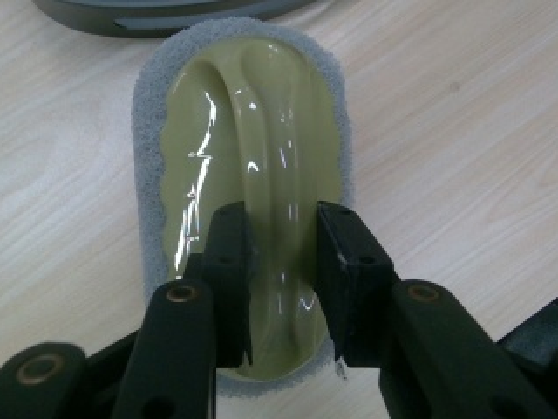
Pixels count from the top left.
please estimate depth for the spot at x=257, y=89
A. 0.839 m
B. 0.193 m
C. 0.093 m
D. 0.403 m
C.
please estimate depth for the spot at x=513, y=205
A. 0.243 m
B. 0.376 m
A.
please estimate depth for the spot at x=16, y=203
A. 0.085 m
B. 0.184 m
B.
